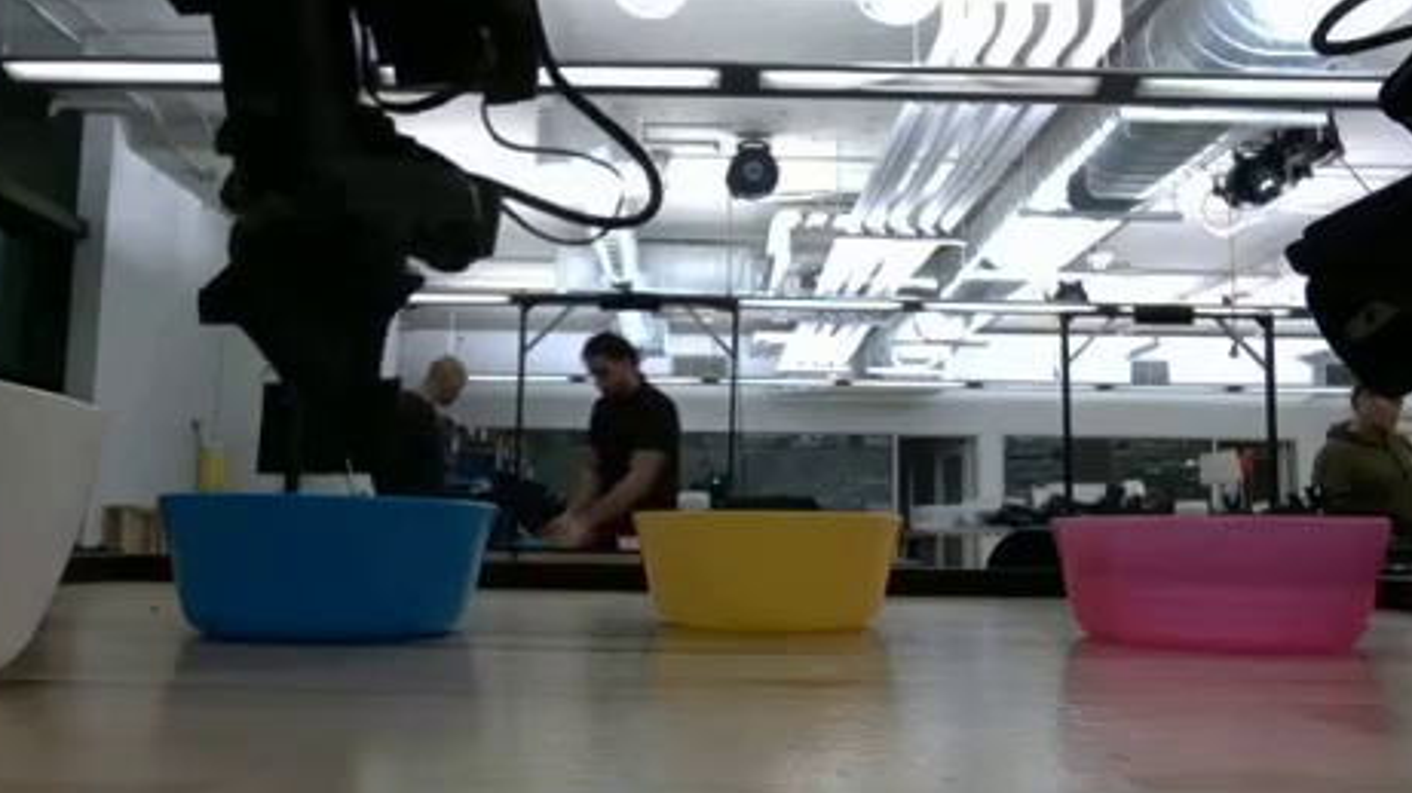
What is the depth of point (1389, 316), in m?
0.412
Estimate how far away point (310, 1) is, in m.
0.407
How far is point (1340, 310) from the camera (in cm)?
43.9
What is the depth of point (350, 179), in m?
0.341
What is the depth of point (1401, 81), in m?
0.392
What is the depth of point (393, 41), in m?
0.426
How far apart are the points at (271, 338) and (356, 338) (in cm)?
3.8
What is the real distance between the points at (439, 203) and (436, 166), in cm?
1.4
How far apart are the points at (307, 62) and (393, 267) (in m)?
0.089
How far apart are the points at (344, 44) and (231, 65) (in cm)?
4.6
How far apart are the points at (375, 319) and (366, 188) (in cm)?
8.4
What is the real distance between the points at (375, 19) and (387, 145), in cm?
5.1
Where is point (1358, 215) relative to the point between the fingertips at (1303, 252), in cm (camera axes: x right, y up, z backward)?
1.4, 1.1, 0.8
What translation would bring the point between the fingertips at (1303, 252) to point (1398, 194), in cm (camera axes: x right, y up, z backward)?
2.7, 1.8, 0.9
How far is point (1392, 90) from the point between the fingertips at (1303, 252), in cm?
11.2
